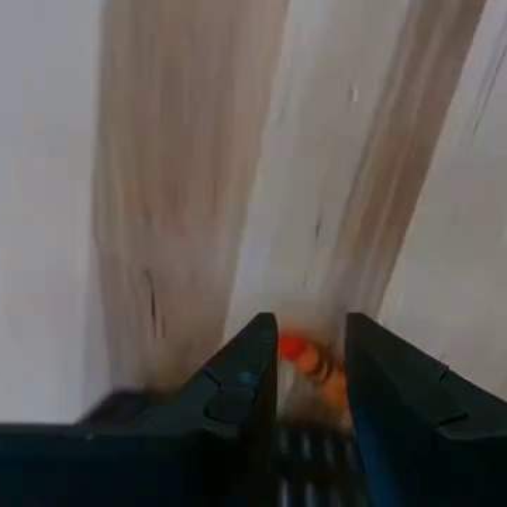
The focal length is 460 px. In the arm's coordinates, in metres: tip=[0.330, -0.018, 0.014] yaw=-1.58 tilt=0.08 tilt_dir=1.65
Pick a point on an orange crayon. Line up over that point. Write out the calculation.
Orange crayon: pixel (296, 351)
Spot straight below the gripper: (315, 291)
Gap right in the picture: about -0.005 m
Gap up in the picture: about -0.019 m
Picture right, in the arm's axes = (cos(yaw), sin(yaw)) = (cos(-1.58), sin(-1.58)) = (-0.009, -1.000)
Picture up, in the arm's axes = (-sin(yaw), cos(yaw)) = (1.000, -0.009)
Move = gap right * picture right + gap up * picture up = -0.005 * (-0.009, -1.000) + (-0.019) * (1.000, -0.009) = (-0.019, 0.005) m
Goal = tip + move = (0.330, -0.018) + (-0.019, 0.005) = (0.311, -0.013) m
Distance to move = sqrt((-0.019)^2 + 0.005^2) = 0.01965 m
Already lined up (within 0.02 m)? 0.01965 < 0.02, so yes
